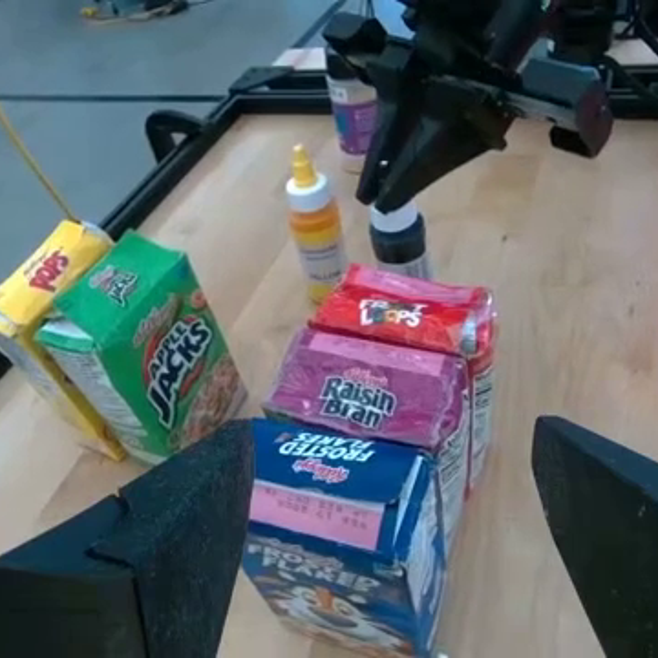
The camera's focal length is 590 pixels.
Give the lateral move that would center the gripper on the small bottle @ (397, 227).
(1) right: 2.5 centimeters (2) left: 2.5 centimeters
1
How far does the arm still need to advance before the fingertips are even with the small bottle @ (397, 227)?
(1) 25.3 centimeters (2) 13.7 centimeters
1
